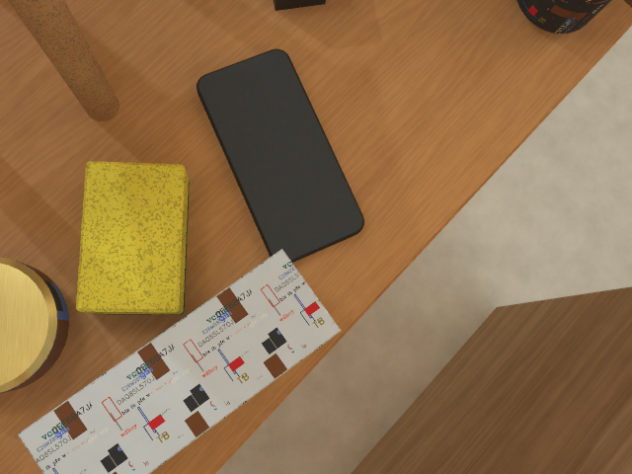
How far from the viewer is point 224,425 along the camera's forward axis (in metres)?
0.421

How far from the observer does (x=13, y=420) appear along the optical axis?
40.8cm

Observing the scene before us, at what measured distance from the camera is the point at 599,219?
4.548 ft

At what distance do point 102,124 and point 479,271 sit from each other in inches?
40.65

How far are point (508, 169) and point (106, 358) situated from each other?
3.735 ft

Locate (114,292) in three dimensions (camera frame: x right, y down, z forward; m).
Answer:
(-0.126, 0.035, 0.393)

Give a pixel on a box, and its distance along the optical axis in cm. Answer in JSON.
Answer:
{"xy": [186, 377], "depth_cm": 34.2}

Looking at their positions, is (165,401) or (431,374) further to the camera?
(431,374)

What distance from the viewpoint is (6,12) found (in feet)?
1.486

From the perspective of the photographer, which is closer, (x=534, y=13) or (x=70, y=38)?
(x=70, y=38)

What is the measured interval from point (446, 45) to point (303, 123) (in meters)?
0.131

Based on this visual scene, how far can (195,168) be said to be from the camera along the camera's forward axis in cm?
44.8

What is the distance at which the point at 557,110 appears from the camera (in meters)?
1.420

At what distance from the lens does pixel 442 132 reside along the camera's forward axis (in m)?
0.472

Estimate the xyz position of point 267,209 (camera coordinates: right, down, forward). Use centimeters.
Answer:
(-3.4, -1.9, 44.0)

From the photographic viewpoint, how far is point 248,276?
35.5cm

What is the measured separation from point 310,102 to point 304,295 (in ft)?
0.546
